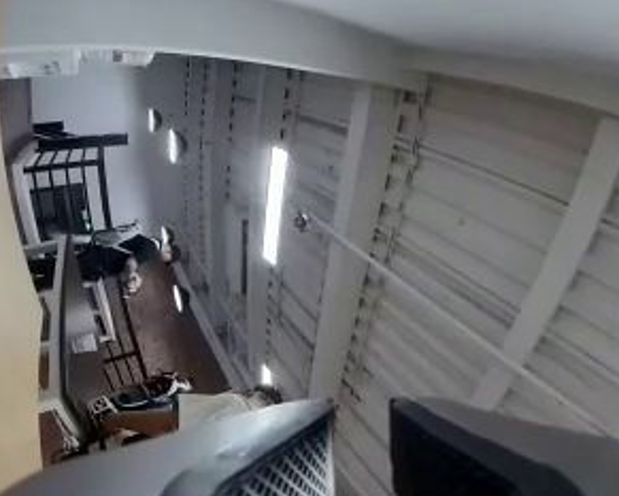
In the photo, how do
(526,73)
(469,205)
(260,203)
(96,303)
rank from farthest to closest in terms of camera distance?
(260,203)
(96,303)
(469,205)
(526,73)

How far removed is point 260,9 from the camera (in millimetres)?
1239

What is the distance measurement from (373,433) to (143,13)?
12.752 ft

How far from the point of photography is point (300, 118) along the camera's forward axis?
11.054ft

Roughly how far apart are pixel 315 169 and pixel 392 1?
2.375 meters

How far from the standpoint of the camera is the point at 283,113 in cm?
369.6

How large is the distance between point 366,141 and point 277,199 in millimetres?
1034

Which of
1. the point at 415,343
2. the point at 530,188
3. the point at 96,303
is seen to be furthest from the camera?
the point at 96,303

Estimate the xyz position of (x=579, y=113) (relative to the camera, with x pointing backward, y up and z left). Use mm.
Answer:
(-1253, 718, -1401)

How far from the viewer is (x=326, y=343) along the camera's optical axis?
318.7cm

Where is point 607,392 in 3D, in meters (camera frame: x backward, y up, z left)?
(-1.282, -0.867, -1.671)

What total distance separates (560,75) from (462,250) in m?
1.281

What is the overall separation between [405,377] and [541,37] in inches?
106.23

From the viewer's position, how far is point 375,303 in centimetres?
287.5

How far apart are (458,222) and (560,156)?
805 millimetres

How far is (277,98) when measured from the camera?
3.627 meters

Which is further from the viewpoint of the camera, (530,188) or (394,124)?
(394,124)

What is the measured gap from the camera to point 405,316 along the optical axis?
8.519ft

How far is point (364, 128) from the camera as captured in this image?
2.177 m

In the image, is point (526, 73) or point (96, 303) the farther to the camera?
point (96, 303)

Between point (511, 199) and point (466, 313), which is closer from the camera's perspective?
point (511, 199)

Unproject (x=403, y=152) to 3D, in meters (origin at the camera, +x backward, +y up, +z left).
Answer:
(-2.334, 0.745, -0.711)

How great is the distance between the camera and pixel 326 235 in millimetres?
3180
